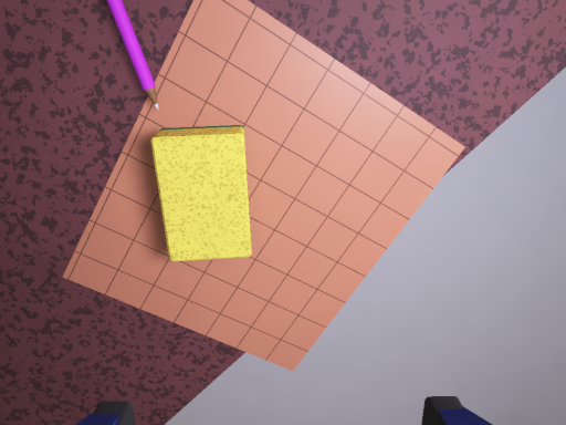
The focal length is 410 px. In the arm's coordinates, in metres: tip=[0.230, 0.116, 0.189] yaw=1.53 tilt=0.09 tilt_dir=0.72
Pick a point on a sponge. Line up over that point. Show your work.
Sponge: pixel (203, 192)
Spot straight below the gripper: (256, 148)
Offset right in the image ≈ -0.046 m
Offset up in the image ≈ -0.026 m
Image right, in the arm's axes = (cos(yaw), sin(yaw)) = (cos(1.53), sin(1.53)) = (0.041, 0.999)
Image up, in the arm's axes = (-sin(yaw), cos(yaw)) = (-0.999, 0.041)
Move = offset right · image right + offset up · image up = -0.046 · (0.041, 0.999) + (-0.026) · (-0.999, 0.041) = (0.024, -0.047) m
Goal = tip + move = (0.230, 0.116) + (0.024, -0.047) = (0.254, 0.069) m
Distance to move = √(0.024² + (-0.047)²) = 0.053 m
Lined up already (within 0.02 m)? 0.053 ≥ 0.02, so no
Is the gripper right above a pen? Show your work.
Pen: pixel (133, 48)
Spot straight below the gripper: (256, 148)
Offset right in the image ≈ -0.094 m
Offset up in the image ≈ 0.085 m
Image right, in the arm's axes = (cos(yaw), sin(yaw)) = (cos(1.53), sin(1.53)) = (0.041, 0.999)
Image up, in the arm's axes = (-sin(yaw), cos(yaw)) = (-0.999, 0.041)
Move = offset right · image right + offset up · image up = -0.094 · (0.041, 0.999) + 0.085 · (-0.999, 0.041) = (-0.089, -0.090) m
Goal = tip + move = (0.230, 0.116) + (-0.089, -0.090) = (0.141, 0.026) m
Distance to move = √((-0.089)² + (-0.090)²) = 0.127 m
Lined up (within 0.02 m)? 0.127 ≥ 0.02, so no
